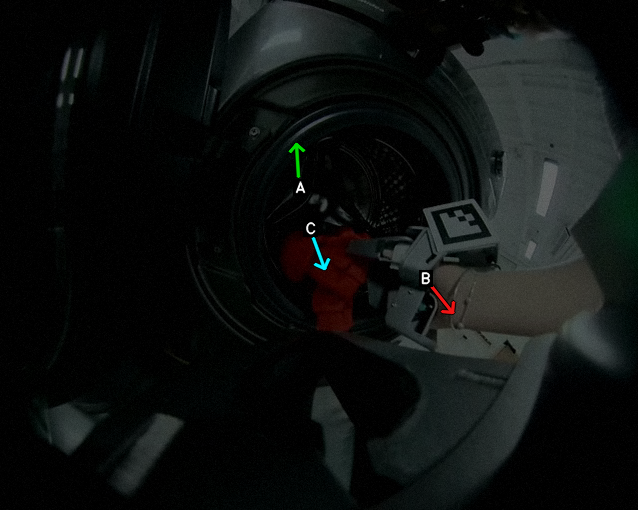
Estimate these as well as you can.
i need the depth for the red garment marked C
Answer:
The camera is 23.2 centimetres from the red garment marked C.
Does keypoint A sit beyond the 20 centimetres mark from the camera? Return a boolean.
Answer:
false
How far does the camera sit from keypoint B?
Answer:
Maybe 10.8 centimetres.
